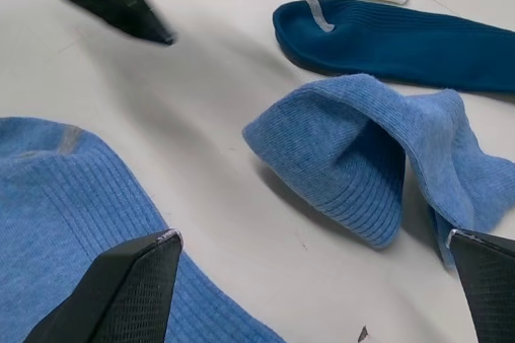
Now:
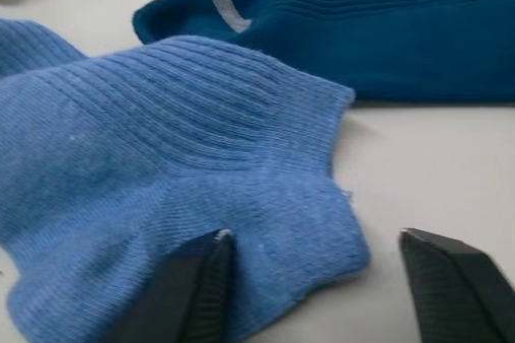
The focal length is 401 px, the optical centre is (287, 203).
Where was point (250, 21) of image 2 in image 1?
[333, 26]
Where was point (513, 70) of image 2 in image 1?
[471, 76]
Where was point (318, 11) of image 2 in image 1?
[374, 23]
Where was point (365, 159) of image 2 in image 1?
hidden
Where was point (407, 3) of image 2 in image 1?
[425, 28]
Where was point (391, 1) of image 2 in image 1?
[416, 25]
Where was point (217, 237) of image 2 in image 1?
on the gripper
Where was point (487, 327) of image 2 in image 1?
on the gripper
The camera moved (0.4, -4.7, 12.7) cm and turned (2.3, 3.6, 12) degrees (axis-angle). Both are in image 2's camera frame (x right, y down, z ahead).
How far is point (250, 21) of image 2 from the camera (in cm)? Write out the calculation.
In image 1: (333, 26)
Lens distortion: small
With the camera's turn undone = (333, 26) rotated by (-2.3, -3.6, -12) degrees = (272, 42)
Disparity in x = 272 - 250 = 22 px
Pixels from centre = 272 - 287 = -15 px
Depth = (focal length * move right - pixels from centre * move ahead) / disparity = (401 * 0.4 - (-15) * 12.7) / 22 = (160.4 - (-190.5)) / 22 = 350.9 / 22 = 15.9 cm
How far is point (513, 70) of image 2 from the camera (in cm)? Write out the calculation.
In image 1: (471, 76)
Lens distortion: small
With the camera's turn undone = (471, 76) rotated by (-2.3, -3.6, -12) degrees = (412, 65)
Disparity in x = 412 - 513 = -101 px
Pixels from centre = 412 - 287 = 125 px
Depth = (focal length * move right - pixels from centre * move ahead) / disparity = (401 * 0.4 - 125 * 12.7) / (-101) = (160.4 - 1587.5) / (-101) = -1427.1 / (-101) = 14.1 cm
